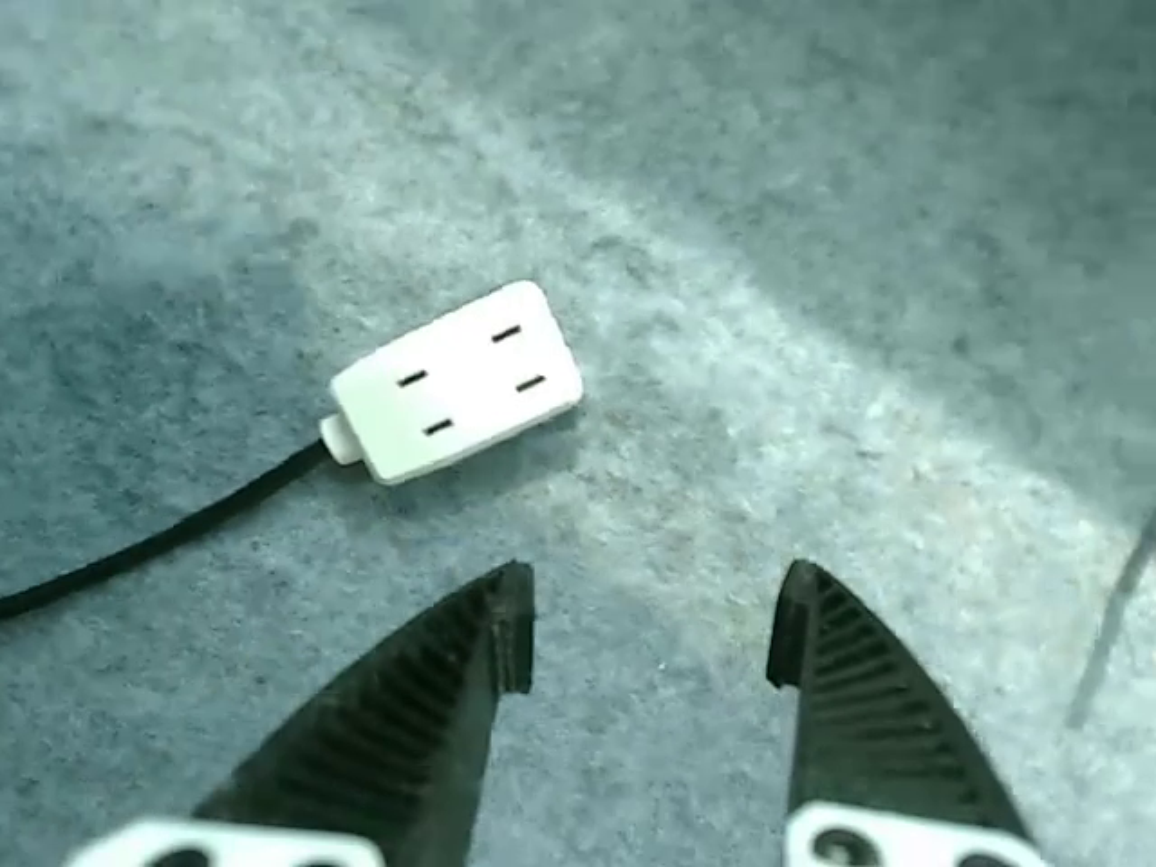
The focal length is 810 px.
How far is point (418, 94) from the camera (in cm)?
19.1
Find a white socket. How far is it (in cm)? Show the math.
Location: (463, 385)
Edge pixels: (326, 447), (562, 336)
Span in pixels = sqrt((562 - 326)**2 + (447 - 336)**2) = 261 px
True span ~ 5.9 cm
Distance = focal length * true span / span in pixels = 810 * 5.9 / 261 = 18.3 cm
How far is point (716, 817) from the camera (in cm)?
19.4
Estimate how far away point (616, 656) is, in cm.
19.3
